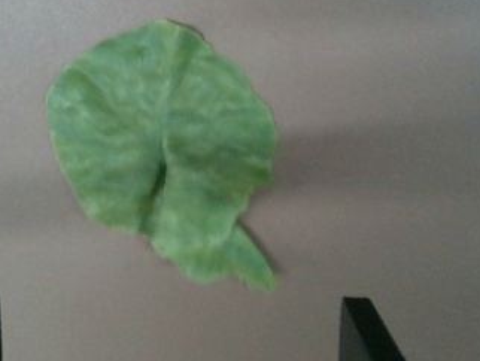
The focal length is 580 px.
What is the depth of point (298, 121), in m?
0.289
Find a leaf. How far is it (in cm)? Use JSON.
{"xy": [161, 129], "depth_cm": 28.5}
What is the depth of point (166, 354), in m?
0.318
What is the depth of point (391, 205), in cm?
29.8
